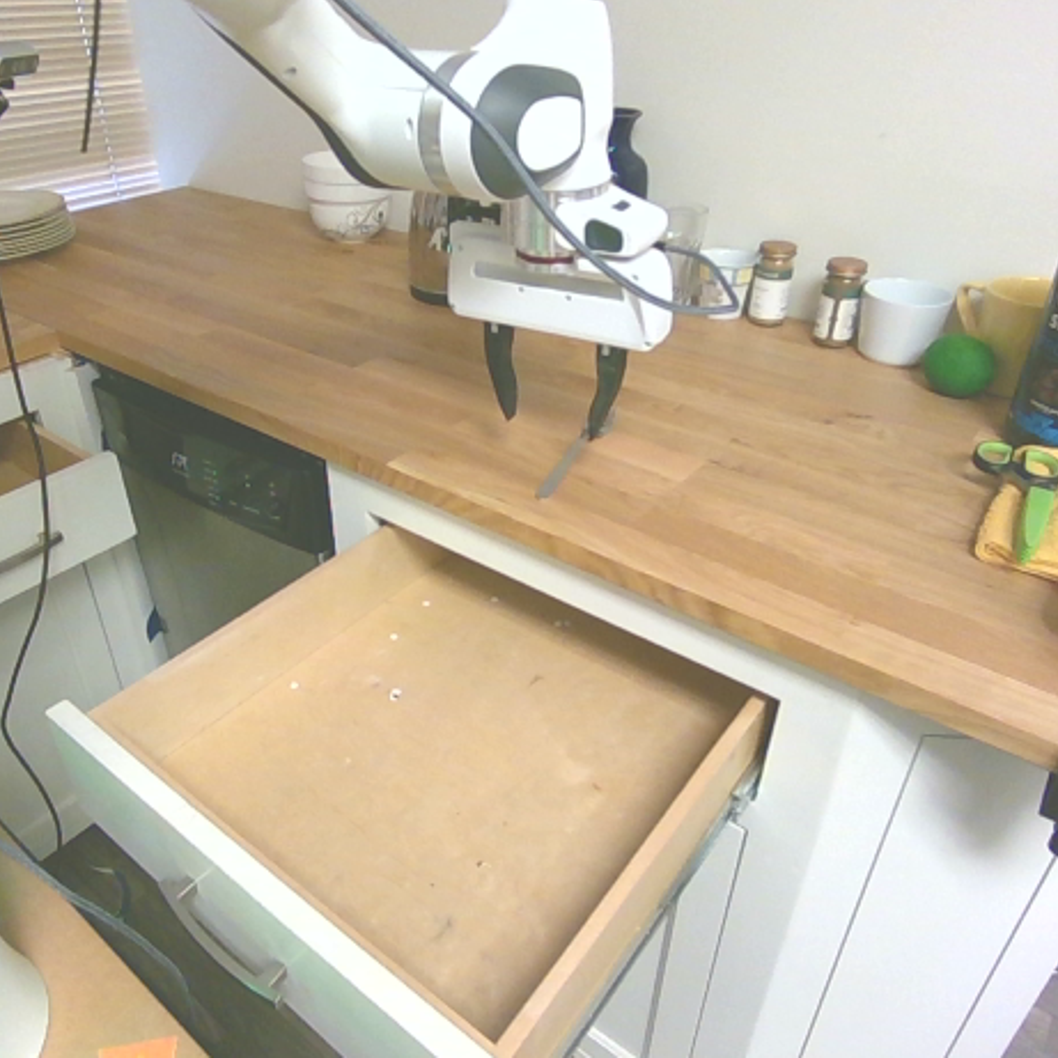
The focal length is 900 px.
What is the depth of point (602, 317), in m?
0.721
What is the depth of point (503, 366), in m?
0.808
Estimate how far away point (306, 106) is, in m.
0.620
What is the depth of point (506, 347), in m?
0.797
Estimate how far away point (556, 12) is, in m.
0.604
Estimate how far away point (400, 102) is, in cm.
60.6
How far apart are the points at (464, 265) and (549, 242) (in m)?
0.104
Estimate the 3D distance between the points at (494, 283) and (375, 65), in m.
0.202
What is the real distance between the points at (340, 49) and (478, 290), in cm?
23.3
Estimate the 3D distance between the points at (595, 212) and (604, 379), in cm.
14.3
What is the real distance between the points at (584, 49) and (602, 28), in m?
0.023
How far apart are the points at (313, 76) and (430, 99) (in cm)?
7.9
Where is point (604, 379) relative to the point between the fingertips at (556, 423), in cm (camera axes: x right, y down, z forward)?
3.3, -3.1, -6.5
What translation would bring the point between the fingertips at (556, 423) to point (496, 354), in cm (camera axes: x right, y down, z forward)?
-5.5, -6.1, -1.4
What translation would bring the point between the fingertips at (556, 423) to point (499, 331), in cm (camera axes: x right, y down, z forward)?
-5.4, -7.9, -2.7
